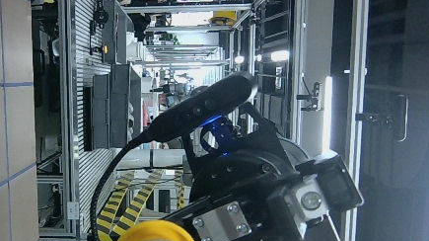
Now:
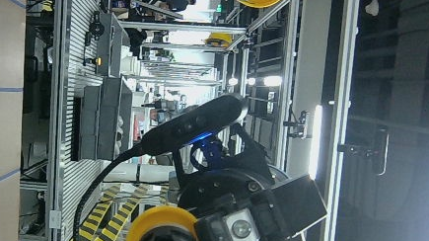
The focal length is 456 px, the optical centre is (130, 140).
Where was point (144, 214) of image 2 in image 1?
moved
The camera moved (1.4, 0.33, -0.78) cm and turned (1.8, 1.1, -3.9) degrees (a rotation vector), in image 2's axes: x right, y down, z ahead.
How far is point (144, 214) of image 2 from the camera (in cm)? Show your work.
Same point in image 1: it moved, so can't triangulate
Depth ~ 29.0 cm
